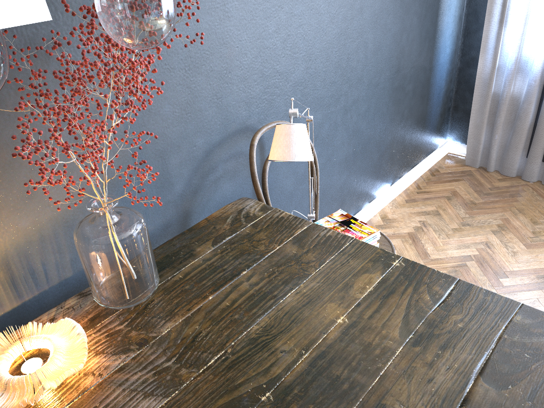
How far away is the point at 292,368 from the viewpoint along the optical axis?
1.05m

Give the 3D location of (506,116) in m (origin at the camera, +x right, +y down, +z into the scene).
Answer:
(1.53, -0.62, 3.07)

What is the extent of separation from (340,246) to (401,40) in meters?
1.63

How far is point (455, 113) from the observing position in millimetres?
3439

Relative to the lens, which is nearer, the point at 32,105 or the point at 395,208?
the point at 32,105

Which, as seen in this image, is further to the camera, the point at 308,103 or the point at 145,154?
the point at 308,103

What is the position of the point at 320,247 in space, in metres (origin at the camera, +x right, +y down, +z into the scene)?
(0.15, 0.11, 1.43)

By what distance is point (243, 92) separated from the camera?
5.78ft

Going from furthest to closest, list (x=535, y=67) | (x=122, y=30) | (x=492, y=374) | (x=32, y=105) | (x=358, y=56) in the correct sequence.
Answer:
(x=535, y=67), (x=358, y=56), (x=32, y=105), (x=492, y=374), (x=122, y=30)

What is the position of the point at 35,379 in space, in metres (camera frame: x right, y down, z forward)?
(-0.51, 0.36, 1.01)

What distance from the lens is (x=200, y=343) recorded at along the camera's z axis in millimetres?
1130

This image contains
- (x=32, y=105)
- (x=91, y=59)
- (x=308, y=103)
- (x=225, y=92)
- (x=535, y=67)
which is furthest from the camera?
(x=535, y=67)

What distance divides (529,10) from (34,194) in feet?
9.20

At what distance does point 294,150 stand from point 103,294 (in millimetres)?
607

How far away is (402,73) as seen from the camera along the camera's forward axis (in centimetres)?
270

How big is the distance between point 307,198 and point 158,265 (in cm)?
108

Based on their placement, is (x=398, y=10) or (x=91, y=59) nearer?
(x=91, y=59)

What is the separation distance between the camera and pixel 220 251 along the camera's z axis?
1445 mm

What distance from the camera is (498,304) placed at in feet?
3.86

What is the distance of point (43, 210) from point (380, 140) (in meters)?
1.96

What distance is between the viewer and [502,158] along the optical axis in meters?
3.21

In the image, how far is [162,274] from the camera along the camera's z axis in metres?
1.36

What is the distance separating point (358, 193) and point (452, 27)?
130cm
